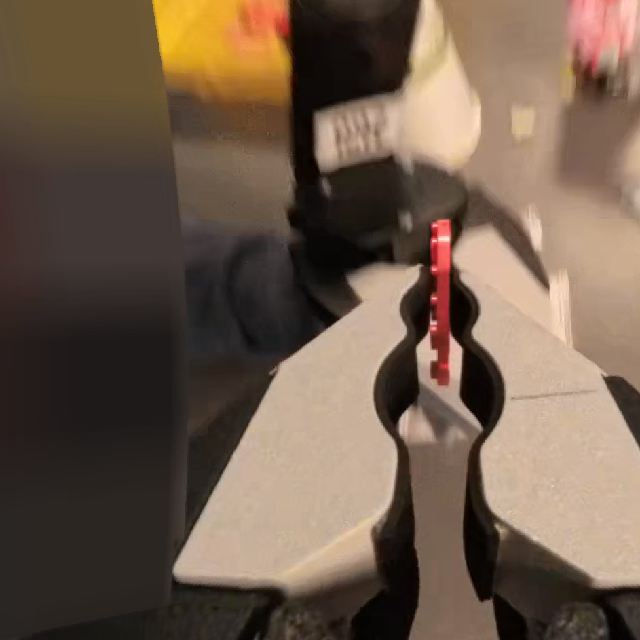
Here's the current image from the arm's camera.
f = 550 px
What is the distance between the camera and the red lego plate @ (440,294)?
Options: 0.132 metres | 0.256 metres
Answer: 0.132 metres
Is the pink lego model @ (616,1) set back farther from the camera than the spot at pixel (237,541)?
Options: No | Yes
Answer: Yes
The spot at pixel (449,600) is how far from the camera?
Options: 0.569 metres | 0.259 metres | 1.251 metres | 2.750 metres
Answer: 0.259 metres
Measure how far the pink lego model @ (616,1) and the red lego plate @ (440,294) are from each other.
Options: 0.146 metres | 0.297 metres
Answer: 0.297 metres
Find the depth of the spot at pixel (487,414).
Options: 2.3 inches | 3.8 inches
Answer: 3.8 inches
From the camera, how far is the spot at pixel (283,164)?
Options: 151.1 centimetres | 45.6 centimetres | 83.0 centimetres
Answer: 45.6 centimetres
